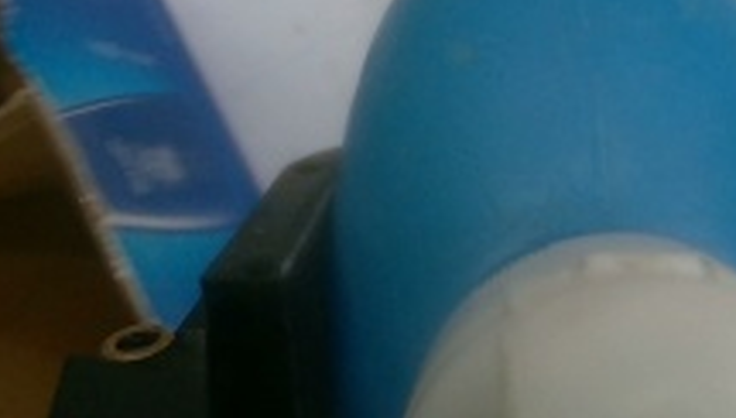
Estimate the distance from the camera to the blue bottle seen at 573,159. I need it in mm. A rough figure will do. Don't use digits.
seventy-three millimetres
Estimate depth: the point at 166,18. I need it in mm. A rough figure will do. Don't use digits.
three hundred ninety-nine millimetres
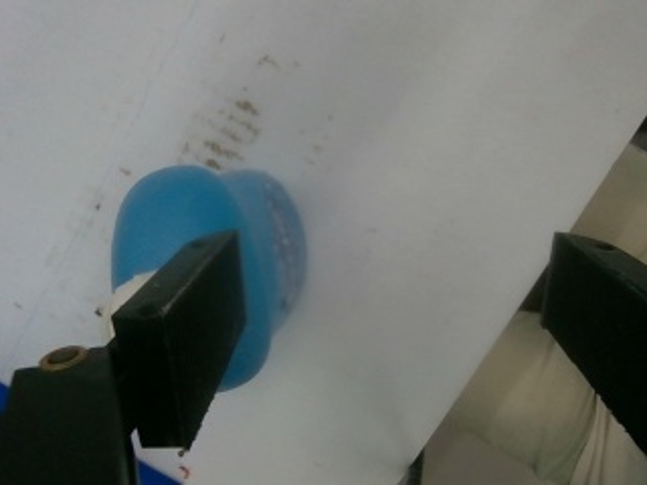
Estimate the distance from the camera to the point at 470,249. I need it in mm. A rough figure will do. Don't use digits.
three hundred eight millimetres
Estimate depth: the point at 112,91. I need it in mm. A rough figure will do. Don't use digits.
three hundred four millimetres
